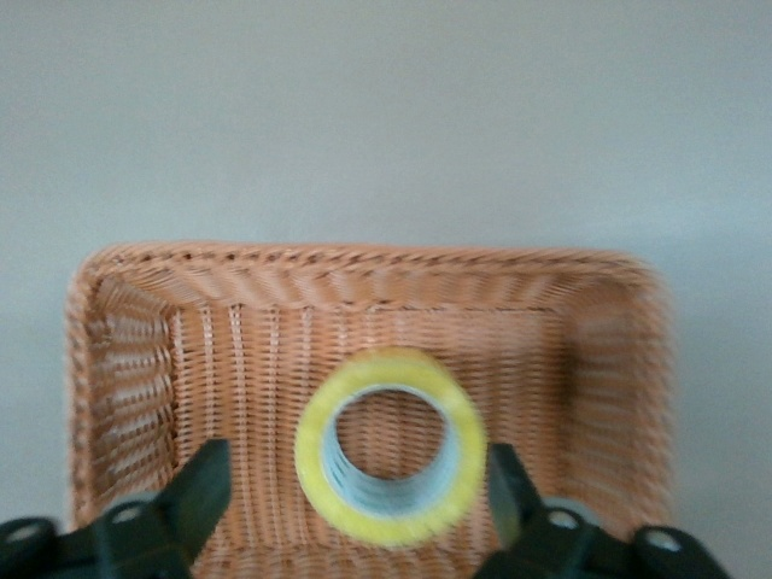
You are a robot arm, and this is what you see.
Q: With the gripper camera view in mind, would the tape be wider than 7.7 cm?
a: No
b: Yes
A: b
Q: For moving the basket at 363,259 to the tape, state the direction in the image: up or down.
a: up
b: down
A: b
